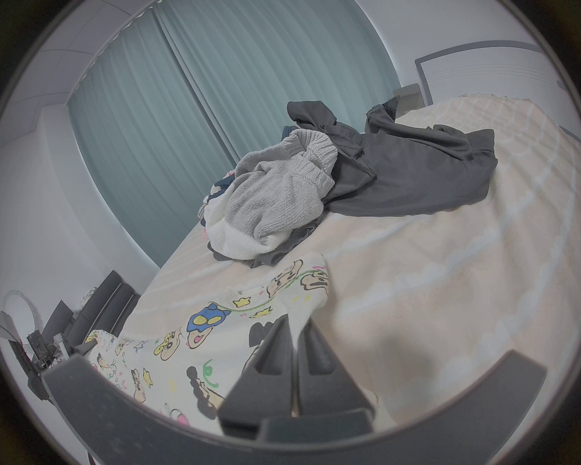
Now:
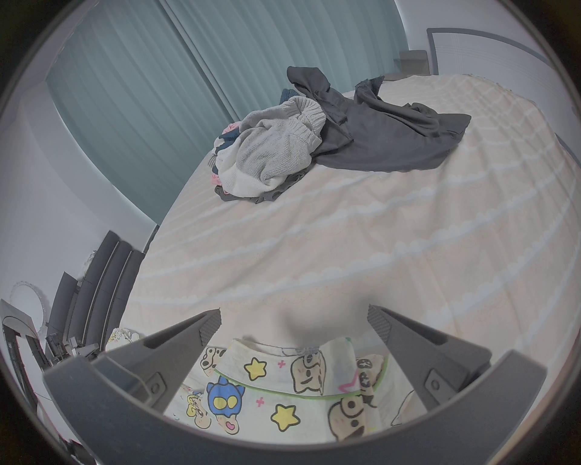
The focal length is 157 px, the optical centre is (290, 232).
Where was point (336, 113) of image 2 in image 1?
[349, 146]
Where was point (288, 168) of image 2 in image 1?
[293, 220]
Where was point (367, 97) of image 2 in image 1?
[384, 122]
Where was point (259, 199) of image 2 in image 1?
[254, 262]
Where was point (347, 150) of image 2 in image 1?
[370, 191]
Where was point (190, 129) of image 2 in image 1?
[199, 179]
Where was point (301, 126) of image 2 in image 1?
[307, 163]
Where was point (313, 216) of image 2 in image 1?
[333, 295]
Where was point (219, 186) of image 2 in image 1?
[210, 242]
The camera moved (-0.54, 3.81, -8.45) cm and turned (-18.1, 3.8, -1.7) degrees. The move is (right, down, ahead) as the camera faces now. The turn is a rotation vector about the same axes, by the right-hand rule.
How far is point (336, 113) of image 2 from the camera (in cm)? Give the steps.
In image 1: (349, 146)
Lens distortion: too large to triangulate
Estimated depth ≈ 25.9 cm
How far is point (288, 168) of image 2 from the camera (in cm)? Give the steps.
In image 1: (293, 220)
Lens distortion: small
Corrected for the turn = (293, 220) rotated by (18.1, -3.8, 1.7) degrees = (283, 167)
Shift in x = 283 − 288 = -5 px, too small to triangulate
Estimated depth ≈ 27.4 cm
